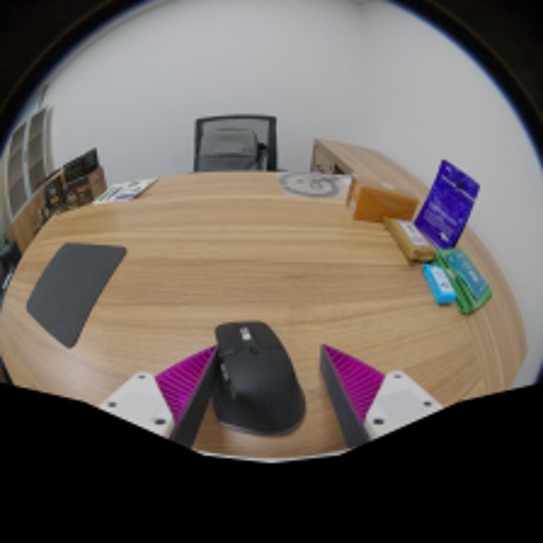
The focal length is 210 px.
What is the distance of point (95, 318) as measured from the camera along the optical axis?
0.21 metres

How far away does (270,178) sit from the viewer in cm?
54.3

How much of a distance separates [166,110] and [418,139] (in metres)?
1.76

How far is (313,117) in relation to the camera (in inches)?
50.96

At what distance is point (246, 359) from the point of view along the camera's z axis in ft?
0.48

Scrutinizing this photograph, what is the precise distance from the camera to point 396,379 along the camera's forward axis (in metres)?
0.09

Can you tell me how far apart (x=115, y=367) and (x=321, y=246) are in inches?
13.48

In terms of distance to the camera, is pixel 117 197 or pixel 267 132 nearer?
pixel 117 197

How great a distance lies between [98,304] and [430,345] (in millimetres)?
466

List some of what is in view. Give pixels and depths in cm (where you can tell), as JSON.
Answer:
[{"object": "wooden box", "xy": [384, 204], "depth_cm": 38.3}, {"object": "black computer mouse", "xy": [258, 381], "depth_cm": 13.4}, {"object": "black office chair", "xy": [233, 146], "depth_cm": 84.2}, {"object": "round disc", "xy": [313, 183], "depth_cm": 53.4}, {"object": "green-blue box", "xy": [456, 282]}, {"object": "purple card stand", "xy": [447, 204], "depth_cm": 33.3}]

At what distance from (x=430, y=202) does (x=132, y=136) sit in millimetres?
2042

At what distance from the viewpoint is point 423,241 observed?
32.4 centimetres

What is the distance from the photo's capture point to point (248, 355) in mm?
149

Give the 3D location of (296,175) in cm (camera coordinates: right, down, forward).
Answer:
(7.2, -27.2, 56.5)

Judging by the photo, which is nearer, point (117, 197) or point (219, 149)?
point (117, 197)

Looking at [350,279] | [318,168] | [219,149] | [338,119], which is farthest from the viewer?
[338,119]

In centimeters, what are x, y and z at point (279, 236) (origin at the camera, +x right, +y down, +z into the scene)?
(1.4, -5.7, 35.0)

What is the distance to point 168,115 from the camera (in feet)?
3.84
